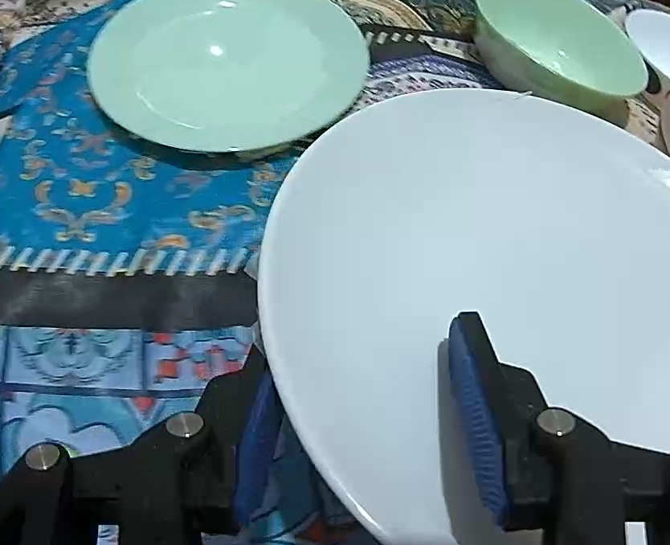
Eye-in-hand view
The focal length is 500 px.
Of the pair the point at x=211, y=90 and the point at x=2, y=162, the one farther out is the point at x=211, y=90.
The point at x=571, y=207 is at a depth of 0.16m.
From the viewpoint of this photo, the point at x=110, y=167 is 0.25m away.
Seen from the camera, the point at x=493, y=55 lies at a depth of 0.29m.
